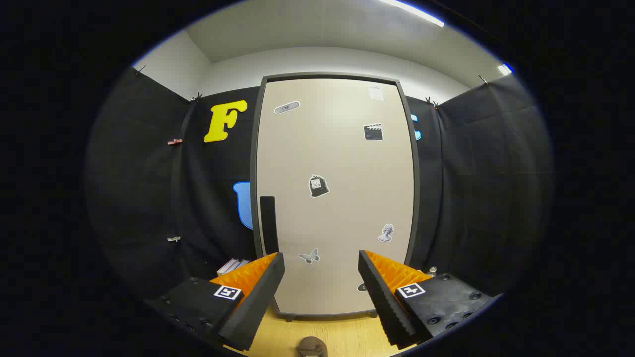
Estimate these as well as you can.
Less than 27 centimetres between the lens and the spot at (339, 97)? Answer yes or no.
no

